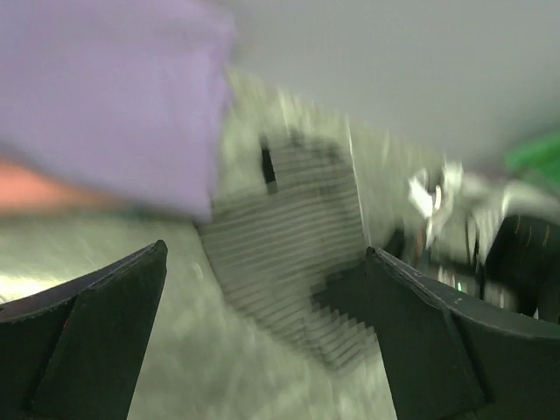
Input: Give me the depth of the spot at (298, 83). Reply in plain English.
Output: Somewhere near 49 centimetres.
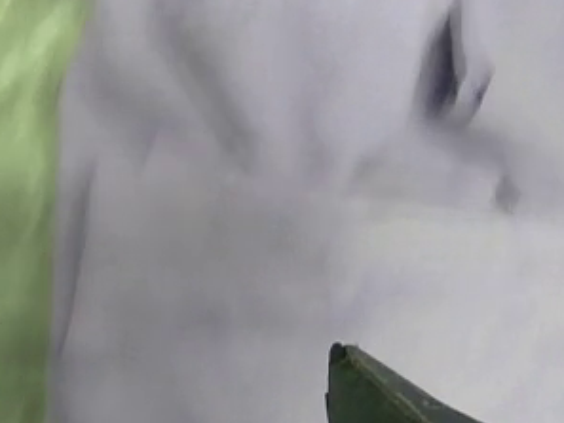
Input: Give me the depth of the spot at (152, 95). Reply in plain English.
Output: Somewhere near 24 centimetres.
